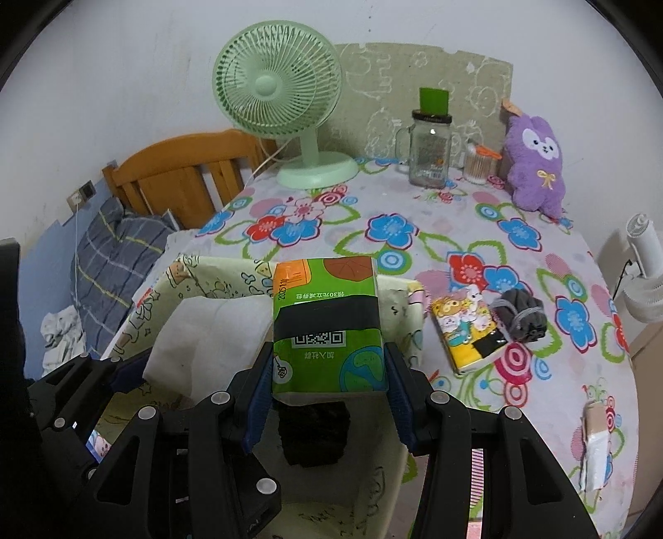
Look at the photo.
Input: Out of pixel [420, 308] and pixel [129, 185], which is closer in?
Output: pixel [420, 308]
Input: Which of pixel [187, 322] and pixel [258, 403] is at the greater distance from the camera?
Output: pixel [187, 322]
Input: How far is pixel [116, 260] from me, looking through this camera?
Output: 67.2 cm
